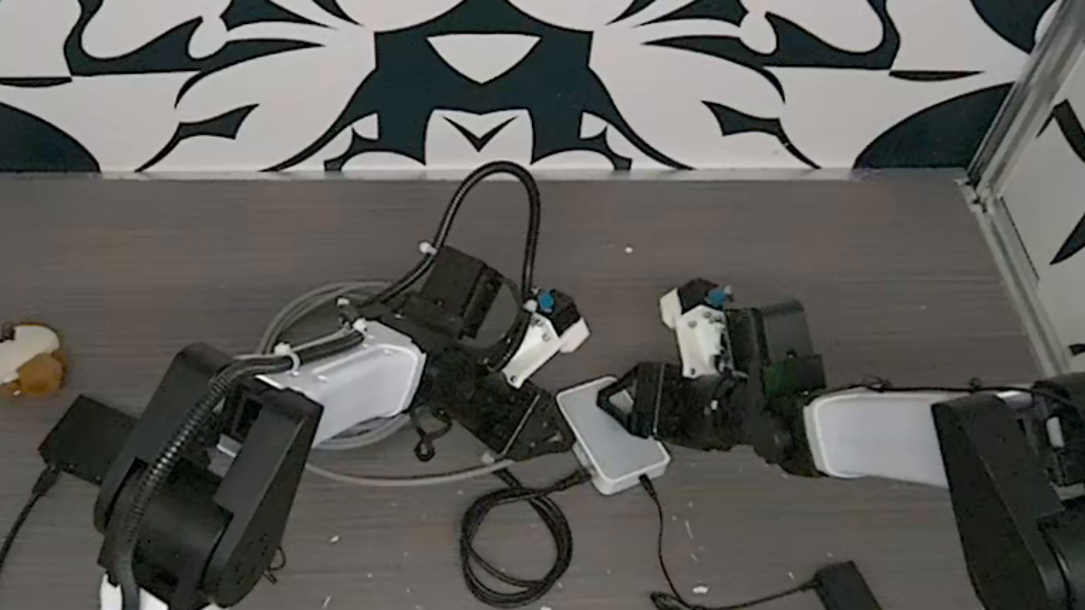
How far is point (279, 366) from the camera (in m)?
0.644
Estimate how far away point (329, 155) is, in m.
1.273
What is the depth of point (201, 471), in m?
0.617
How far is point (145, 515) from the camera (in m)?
0.597
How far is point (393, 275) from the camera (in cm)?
114.9
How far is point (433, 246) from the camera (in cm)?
89.3
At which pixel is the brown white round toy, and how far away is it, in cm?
(29, 361), 104.0 cm
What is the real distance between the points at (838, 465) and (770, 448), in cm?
5.9
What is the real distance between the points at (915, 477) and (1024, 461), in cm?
10.4
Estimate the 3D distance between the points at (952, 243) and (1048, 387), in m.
0.694
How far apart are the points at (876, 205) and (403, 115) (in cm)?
56.7
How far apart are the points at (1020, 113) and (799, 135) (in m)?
0.232
